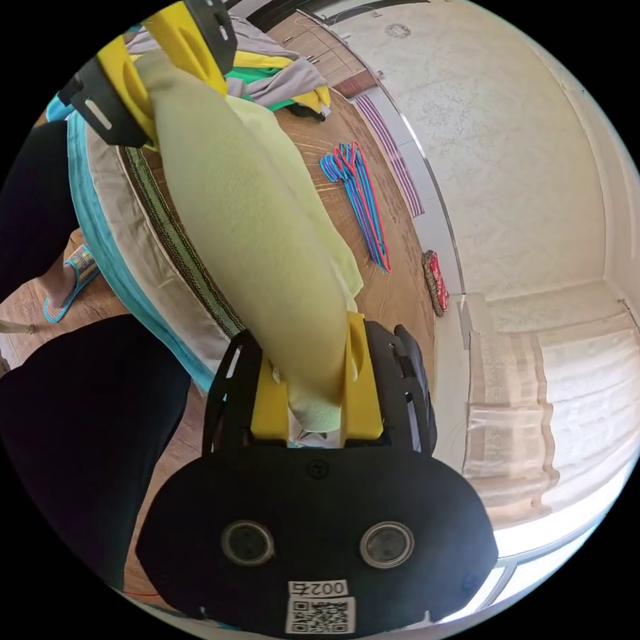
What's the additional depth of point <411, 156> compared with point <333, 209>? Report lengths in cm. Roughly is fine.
94 cm.

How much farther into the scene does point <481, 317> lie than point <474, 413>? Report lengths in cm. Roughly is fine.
60 cm.

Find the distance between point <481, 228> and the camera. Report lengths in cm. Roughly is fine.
146 cm.

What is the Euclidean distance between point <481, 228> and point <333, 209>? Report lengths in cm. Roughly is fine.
204 cm.

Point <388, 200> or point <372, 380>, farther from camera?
Point <388, 200>.

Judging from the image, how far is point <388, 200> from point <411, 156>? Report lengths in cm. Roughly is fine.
101 cm.

